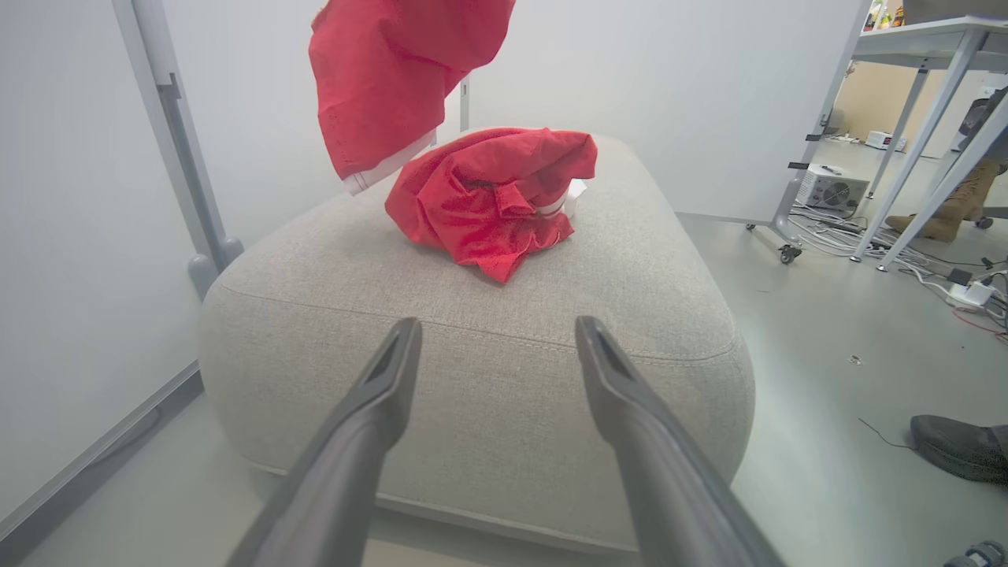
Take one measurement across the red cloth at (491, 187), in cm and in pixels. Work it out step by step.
Physical span ≈ 13.3 cm
Endpoints: (459, 263), (517, 129)
Apparent span = √((517 − 459)² + (263 − 129)²) = 146 px
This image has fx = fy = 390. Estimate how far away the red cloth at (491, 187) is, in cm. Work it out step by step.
Depth = focal length × physical span ÷ apparent span = 390 × 13.3 ÷ 146 = 35.5 cm
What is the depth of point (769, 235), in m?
1.47
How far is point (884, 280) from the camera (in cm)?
124.9
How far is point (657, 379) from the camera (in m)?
0.31
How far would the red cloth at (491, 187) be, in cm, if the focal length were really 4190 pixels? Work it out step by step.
Depth = focal length × physical span ÷ apparent span = 4190 × 13.3 ÷ 146 = 381.7 cm
